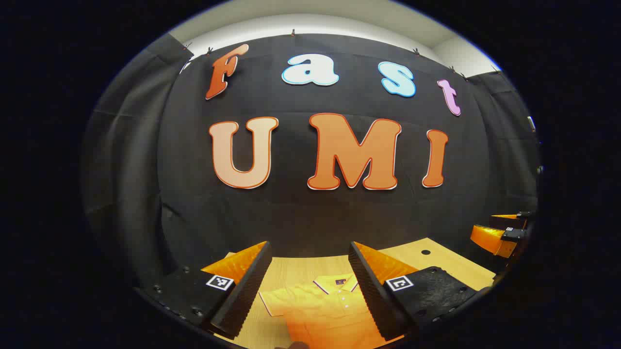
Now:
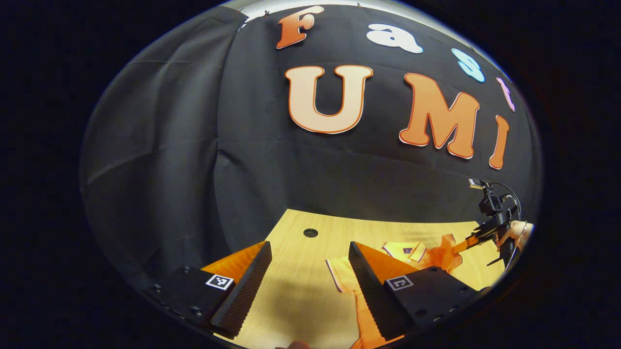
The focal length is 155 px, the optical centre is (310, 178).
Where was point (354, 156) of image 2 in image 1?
[271, 205]
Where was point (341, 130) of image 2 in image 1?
[256, 185]
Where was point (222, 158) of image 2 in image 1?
[166, 210]
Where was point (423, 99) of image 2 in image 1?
[329, 141]
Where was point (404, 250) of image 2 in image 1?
[337, 281]
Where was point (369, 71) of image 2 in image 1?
[275, 122]
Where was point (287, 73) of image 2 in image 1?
[210, 130]
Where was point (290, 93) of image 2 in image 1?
[213, 150]
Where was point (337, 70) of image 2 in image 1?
[248, 124]
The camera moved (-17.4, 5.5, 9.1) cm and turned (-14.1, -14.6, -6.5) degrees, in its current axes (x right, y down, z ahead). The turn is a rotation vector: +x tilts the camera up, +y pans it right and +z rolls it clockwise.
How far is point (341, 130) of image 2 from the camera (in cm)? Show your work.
Same point in image 1: (256, 185)
Lens distortion: too large to triangulate
Estimated depth ≈ 54.9 cm
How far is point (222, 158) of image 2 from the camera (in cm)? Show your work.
Same point in image 1: (166, 210)
Lens distortion: too large to triangulate
Estimated depth ≈ 58.4 cm
